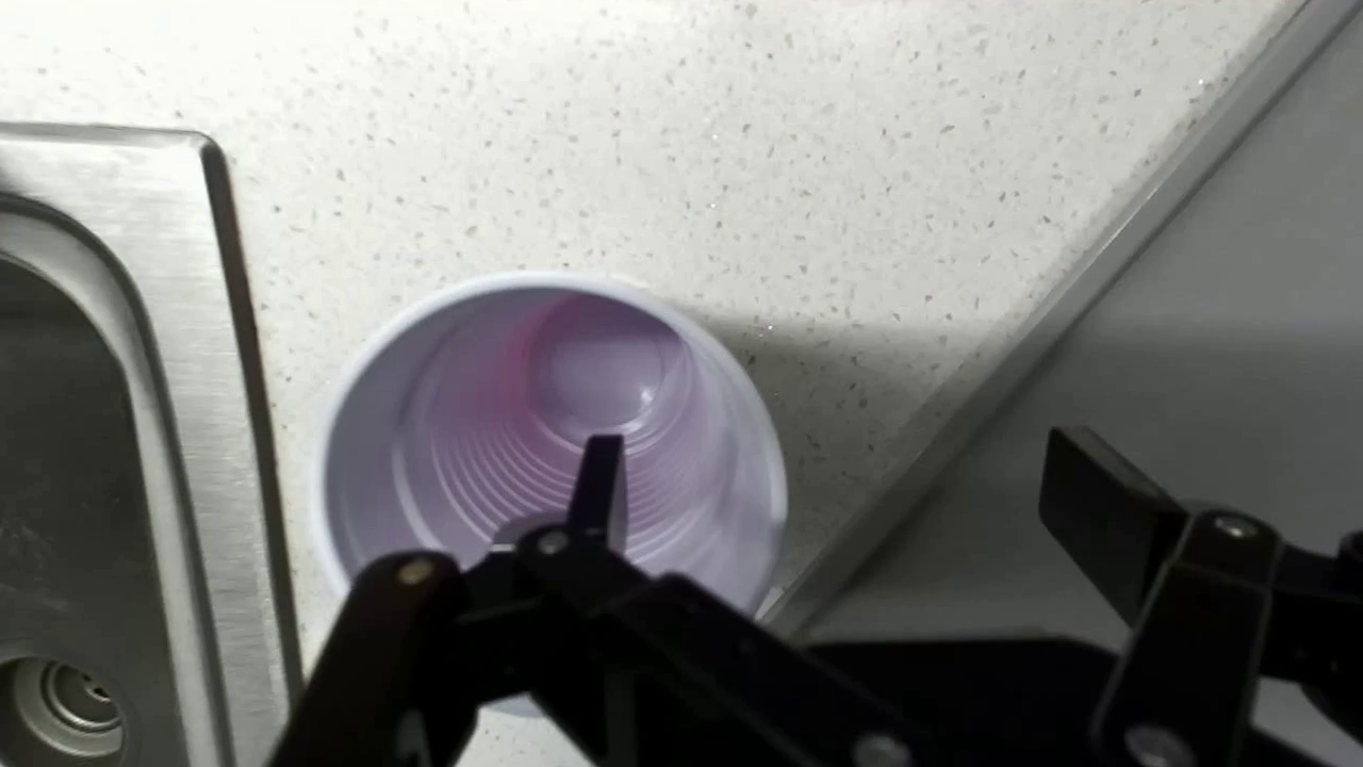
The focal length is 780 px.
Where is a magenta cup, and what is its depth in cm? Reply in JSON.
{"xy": [537, 360], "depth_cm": 26.1}
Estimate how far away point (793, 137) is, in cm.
24.8
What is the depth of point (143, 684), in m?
0.445
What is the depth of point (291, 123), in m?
0.247
